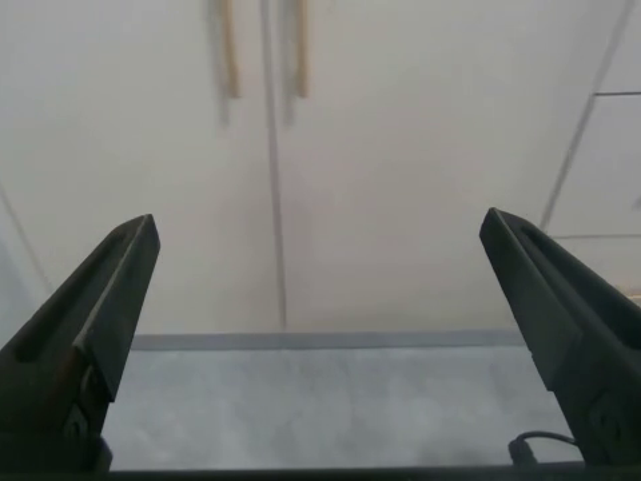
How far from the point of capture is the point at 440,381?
84.8cm

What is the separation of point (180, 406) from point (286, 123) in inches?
21.78

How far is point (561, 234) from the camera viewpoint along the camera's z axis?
0.69 meters

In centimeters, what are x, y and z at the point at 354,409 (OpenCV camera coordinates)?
(6.2, 30.8, 79.9)

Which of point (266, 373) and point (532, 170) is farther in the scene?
point (266, 373)

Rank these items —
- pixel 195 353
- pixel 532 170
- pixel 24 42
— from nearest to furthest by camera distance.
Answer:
pixel 24 42, pixel 532 170, pixel 195 353

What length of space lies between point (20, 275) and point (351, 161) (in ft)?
1.84

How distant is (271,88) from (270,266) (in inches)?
11.19

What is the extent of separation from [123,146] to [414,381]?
2.153 ft

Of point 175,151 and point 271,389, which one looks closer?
point 175,151

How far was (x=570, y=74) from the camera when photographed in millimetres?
540

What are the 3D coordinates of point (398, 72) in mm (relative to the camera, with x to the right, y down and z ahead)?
(92, -198, 527)

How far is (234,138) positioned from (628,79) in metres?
0.48

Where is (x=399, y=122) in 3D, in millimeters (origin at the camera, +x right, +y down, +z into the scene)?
(100, -150, 565)

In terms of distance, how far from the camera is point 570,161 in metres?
0.61

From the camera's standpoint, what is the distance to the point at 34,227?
2.073 ft

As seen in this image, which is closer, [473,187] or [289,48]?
[289,48]

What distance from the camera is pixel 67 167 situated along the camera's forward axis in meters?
0.58

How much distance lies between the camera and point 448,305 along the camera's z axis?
2.537 feet

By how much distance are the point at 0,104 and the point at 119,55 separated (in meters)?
0.17

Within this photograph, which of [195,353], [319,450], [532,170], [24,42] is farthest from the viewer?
[195,353]

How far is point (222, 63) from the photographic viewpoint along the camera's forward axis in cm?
50.8

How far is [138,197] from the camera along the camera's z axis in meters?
0.61
